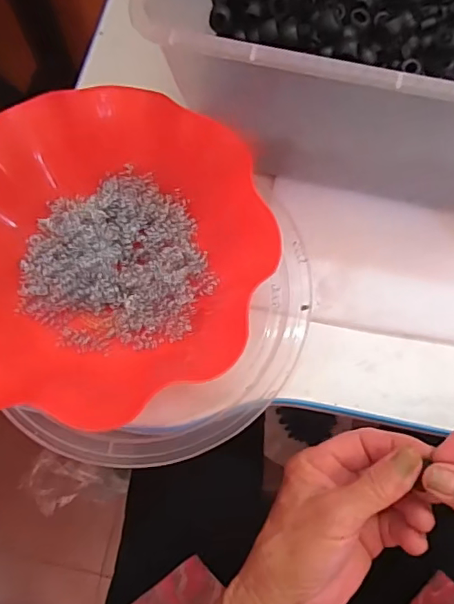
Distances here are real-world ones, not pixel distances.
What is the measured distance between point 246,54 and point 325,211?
0.498 ft

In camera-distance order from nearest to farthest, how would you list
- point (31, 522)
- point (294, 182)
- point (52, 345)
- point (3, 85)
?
point (52, 345) < point (294, 182) < point (3, 85) < point (31, 522)

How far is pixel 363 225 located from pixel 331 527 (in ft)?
0.732

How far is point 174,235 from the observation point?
392 millimetres

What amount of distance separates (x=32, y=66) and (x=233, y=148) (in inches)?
14.91

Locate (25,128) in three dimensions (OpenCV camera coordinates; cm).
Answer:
(-13.7, -11.7, 38.2)

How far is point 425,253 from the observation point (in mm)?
402

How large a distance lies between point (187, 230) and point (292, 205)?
8.4cm

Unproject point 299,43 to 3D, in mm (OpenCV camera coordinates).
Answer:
(50, -178, 386)

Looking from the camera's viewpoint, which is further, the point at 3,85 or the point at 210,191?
the point at 3,85

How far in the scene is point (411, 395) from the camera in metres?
0.374

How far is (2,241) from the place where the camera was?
0.398 m

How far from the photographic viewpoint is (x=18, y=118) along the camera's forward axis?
37.8cm

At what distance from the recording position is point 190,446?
1.163 ft

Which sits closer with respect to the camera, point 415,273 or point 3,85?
point 415,273

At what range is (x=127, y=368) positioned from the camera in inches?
13.81

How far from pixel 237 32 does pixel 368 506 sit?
13.18 inches

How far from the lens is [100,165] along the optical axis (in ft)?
1.334

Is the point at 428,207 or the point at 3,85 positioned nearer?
the point at 428,207

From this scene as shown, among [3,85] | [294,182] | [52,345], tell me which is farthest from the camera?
[3,85]

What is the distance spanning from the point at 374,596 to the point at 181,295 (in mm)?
343

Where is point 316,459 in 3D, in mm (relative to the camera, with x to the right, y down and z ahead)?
(55, 98, 325)

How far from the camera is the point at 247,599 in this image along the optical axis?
0.299 metres
